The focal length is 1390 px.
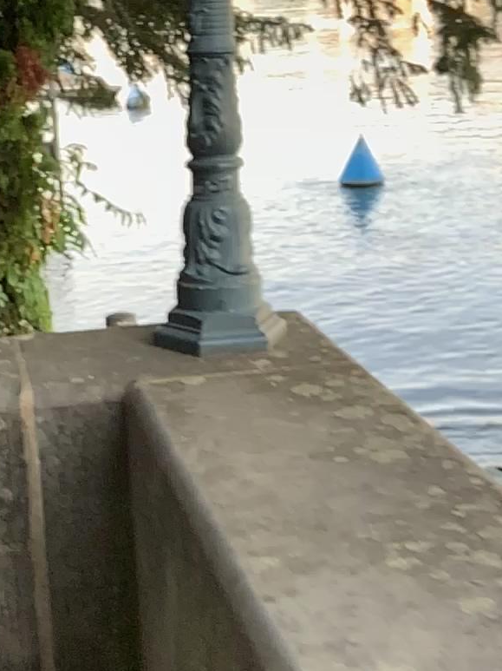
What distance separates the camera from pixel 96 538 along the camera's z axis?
255cm

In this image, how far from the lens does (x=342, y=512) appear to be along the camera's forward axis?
1.87 m

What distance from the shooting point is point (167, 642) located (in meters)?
2.19

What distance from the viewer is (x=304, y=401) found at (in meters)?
2.33

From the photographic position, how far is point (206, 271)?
2.67 m

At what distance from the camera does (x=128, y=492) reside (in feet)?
8.13

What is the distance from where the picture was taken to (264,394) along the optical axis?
7.76 feet
